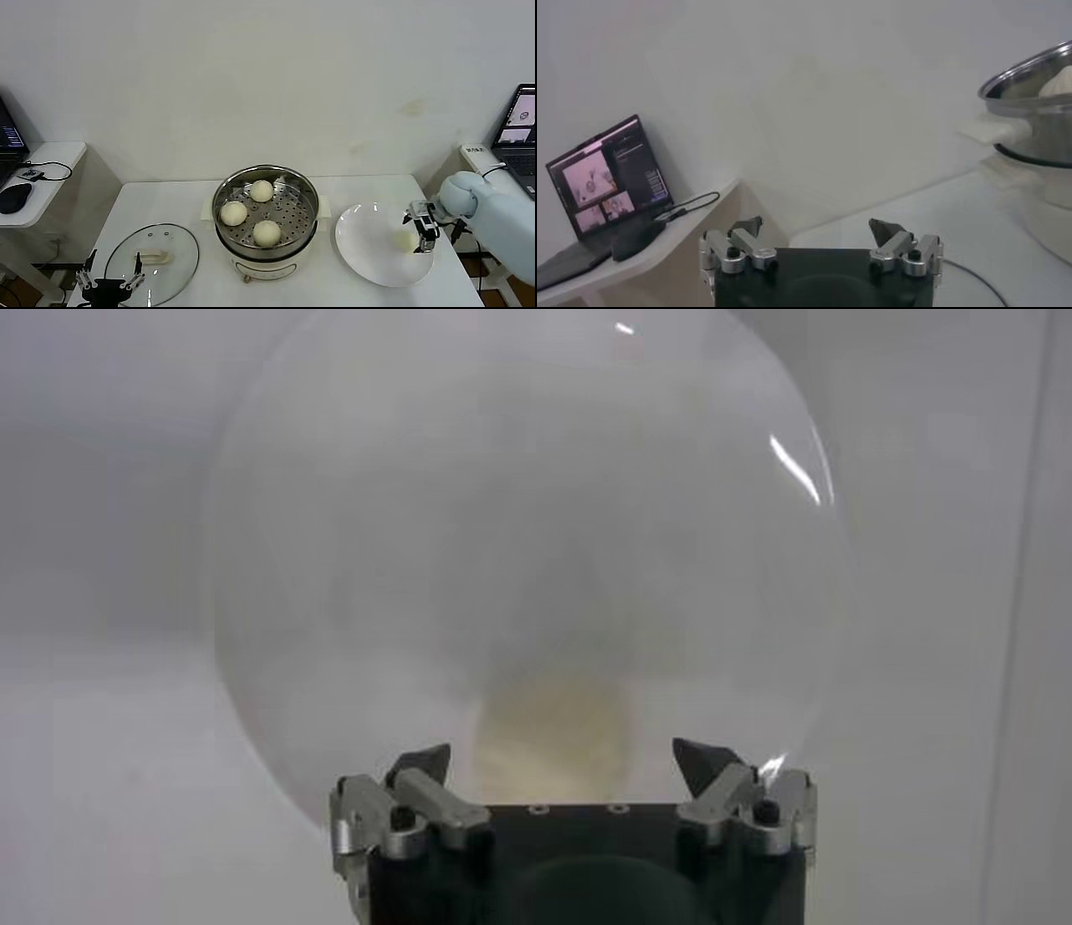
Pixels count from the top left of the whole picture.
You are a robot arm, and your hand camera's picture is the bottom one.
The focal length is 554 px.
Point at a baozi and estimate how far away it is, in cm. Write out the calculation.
Pixel: (553, 733)
Opposite edges: (478, 732), (629, 732)
Span in pixels = 629 - 478 = 151 px
Physical span ≈ 8.1 cm
Depth = focal length × physical span / span in pixels = 554 × 8.1 / 151 = 29.7 cm
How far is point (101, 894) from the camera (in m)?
0.24
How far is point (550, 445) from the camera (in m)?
0.28
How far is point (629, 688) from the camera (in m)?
0.29
